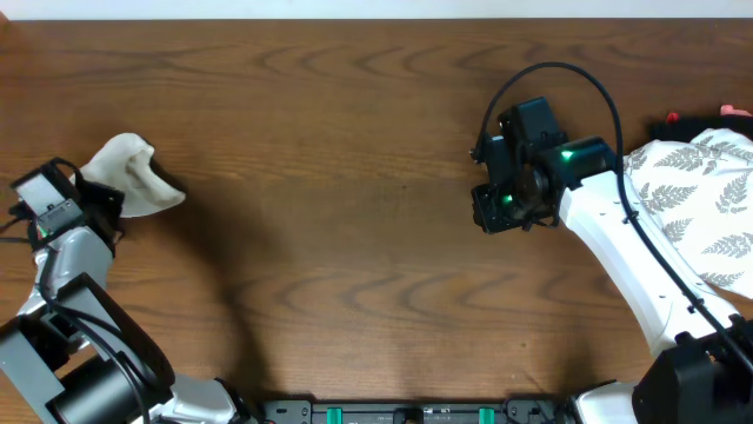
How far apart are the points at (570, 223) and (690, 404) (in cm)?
19.7
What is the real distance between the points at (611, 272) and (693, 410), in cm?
13.5
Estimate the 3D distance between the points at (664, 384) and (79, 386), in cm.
47.8
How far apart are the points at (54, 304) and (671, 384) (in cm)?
51.3
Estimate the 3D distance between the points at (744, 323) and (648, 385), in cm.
9.0
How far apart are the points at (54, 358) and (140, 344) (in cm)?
8.0
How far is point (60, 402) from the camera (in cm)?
44.4
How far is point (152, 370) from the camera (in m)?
0.459
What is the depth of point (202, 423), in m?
0.617
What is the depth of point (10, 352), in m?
0.435
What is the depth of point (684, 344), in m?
0.414
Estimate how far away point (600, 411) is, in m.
0.628
